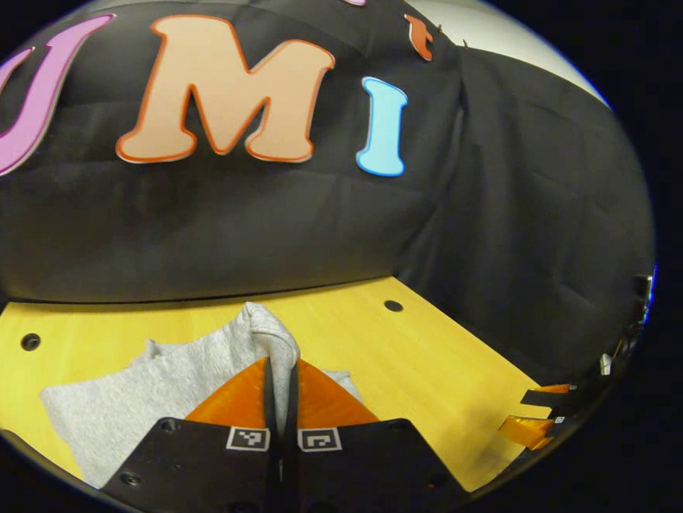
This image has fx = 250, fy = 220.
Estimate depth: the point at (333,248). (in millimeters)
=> Estimated at 600 mm.
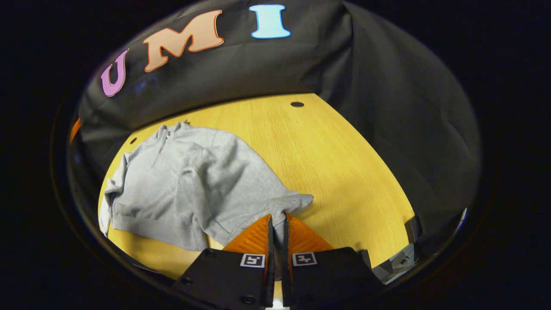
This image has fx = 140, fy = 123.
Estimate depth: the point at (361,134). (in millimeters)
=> Estimated at 713 mm.
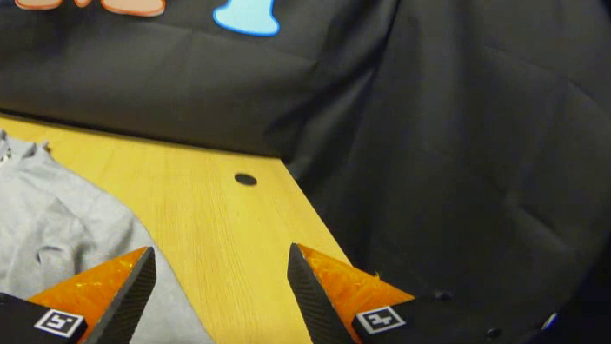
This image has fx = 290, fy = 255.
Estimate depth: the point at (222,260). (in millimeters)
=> Estimated at 395 mm.
